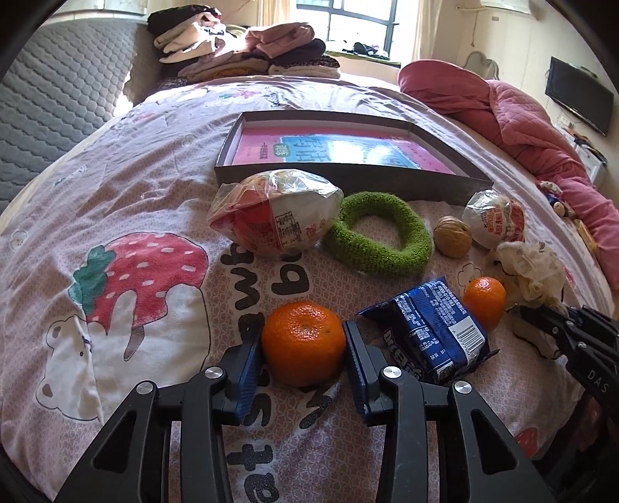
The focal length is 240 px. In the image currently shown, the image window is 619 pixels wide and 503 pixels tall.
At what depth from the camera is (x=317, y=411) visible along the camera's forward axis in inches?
3.69

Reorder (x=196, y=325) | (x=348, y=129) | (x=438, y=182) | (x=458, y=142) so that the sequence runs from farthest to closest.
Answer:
(x=458, y=142) > (x=348, y=129) > (x=438, y=182) > (x=196, y=325)

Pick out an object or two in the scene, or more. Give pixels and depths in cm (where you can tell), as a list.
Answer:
- blue snack pack [430,333]: 10.0 cm
- green fuzzy ring [377,234]
- shallow dark box [337,172]: 18.4 cm
- walnut [452,236]: 15.0 cm

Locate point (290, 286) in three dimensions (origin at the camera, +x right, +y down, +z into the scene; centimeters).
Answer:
(-0.9, 1.2, 13.9)

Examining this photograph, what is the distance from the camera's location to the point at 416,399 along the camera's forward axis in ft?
0.201

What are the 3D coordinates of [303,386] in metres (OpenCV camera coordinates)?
(-0.001, 0.056, 0.101)

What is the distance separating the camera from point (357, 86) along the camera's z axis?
2.225 feet

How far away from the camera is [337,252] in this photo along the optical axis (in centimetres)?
14.3

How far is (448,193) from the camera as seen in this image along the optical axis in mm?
211

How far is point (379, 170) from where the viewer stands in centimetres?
18.6

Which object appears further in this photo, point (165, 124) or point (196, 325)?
point (165, 124)

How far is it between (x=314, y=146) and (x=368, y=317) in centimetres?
24.1

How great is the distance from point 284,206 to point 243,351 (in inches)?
2.83

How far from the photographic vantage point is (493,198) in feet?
0.502

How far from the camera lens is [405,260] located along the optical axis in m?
0.132

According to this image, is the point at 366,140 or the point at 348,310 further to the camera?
the point at 366,140

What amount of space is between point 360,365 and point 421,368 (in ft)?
0.118

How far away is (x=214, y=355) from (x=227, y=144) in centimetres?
21.2
